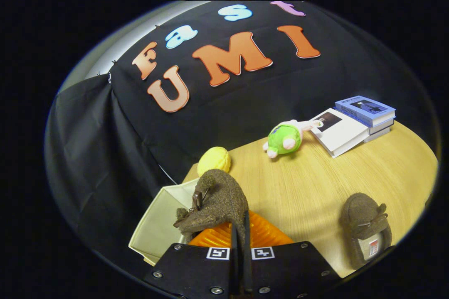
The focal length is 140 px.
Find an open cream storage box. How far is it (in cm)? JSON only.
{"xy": [159, 224], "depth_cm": 28.2}
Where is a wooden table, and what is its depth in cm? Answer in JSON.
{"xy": [312, 182], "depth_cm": 33.1}
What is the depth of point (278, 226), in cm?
27.0
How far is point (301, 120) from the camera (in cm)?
69.0
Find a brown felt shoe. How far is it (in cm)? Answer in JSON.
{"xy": [217, 203], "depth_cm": 13.2}
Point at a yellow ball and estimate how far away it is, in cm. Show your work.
Location: (214, 160)
Edge pixels: (197, 163), (231, 158)
Size in the image = √((231 − 197)² + (163 − 158)²) = 34 px
Actual size ≈ 14.2 cm
Distance = focal length × actual size / size in the image = 140 × 14.2 / 34 = 58.5 cm
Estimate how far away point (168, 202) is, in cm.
34.3
